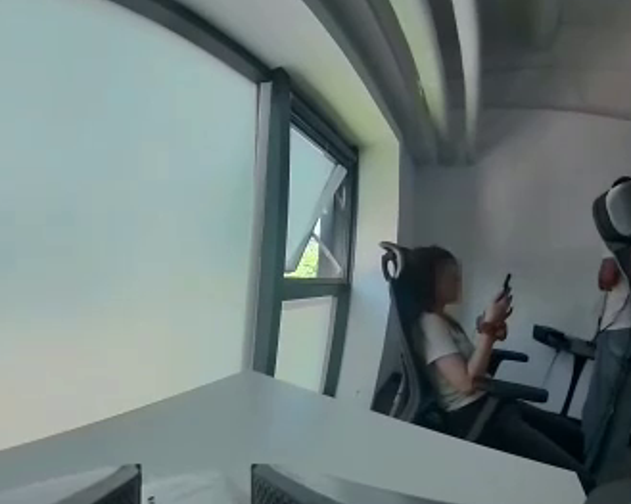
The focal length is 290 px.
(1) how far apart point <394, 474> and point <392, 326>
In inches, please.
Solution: approximately 64 in
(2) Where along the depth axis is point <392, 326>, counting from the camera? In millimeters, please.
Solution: approximately 1853 mm
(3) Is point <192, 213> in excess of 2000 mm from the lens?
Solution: no
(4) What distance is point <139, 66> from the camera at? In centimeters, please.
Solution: approximately 69 cm
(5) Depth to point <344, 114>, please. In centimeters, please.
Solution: approximately 152 cm
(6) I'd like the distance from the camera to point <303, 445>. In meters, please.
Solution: approximately 0.32 m
